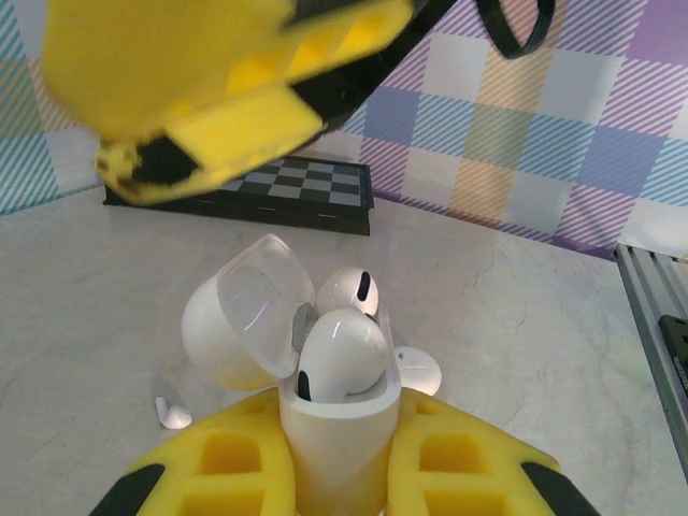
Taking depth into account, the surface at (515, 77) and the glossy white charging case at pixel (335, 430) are 682 mm apart.
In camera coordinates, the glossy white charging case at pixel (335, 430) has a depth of 63 mm.
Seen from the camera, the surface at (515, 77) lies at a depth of 620 mm.
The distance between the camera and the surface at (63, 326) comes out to 348 mm.
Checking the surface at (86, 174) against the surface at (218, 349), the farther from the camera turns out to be the surface at (86, 174).
